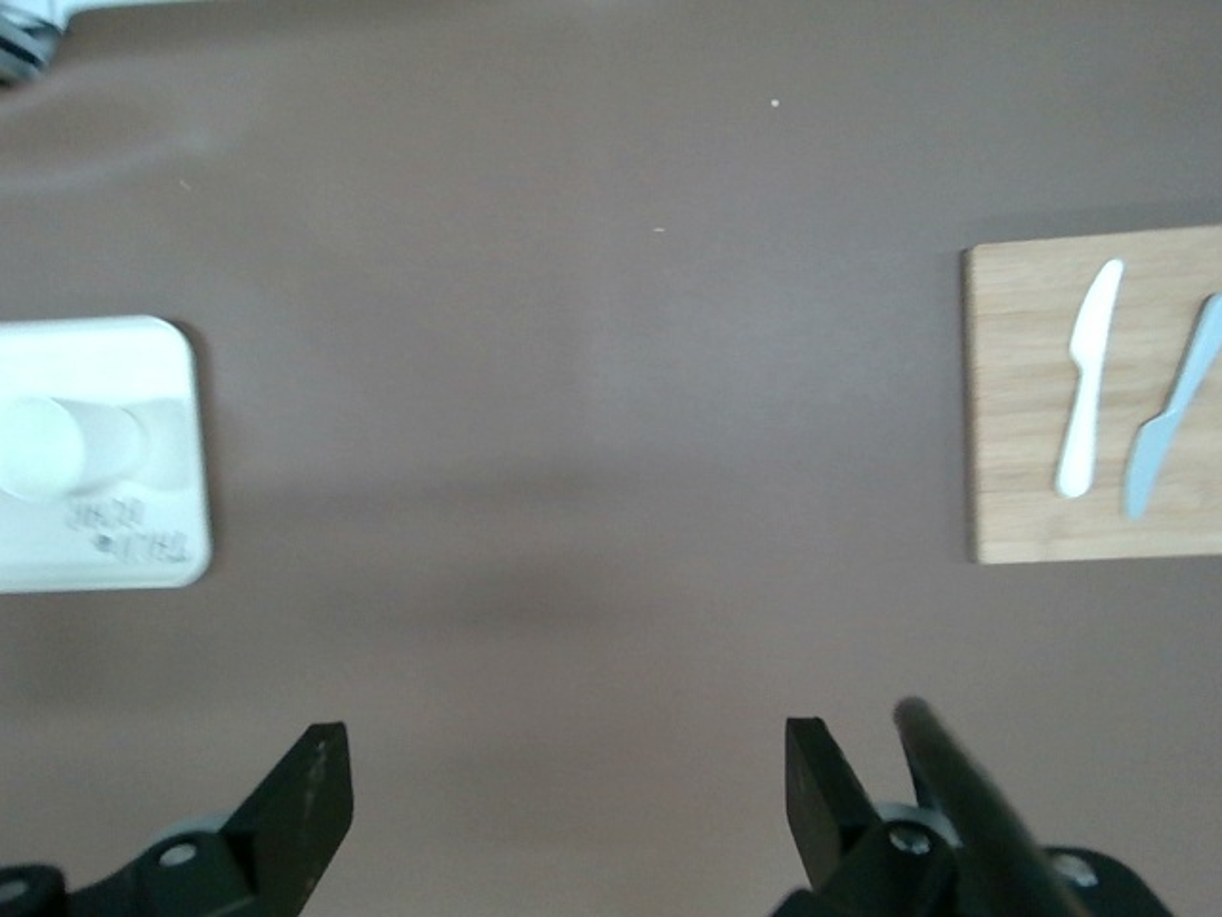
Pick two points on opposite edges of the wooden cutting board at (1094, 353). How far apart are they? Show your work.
Real size ≈ 24.1 cm
Edge pixels: (1091, 235), (1100, 559)
Apparent size = √((1100 − 1091)² + (559 − 235)²) = 324 px
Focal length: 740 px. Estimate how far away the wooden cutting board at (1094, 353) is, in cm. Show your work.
Distance from the camera = focal length × real size / apparent size = 740 × 24.1 / 324 = 55.0 cm
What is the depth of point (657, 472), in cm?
58.3
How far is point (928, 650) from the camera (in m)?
0.579
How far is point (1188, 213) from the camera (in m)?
0.539
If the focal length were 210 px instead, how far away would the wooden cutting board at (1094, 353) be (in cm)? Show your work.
Distance from the camera = focal length × real size / apparent size = 210 × 24.1 / 324 = 15.6 cm
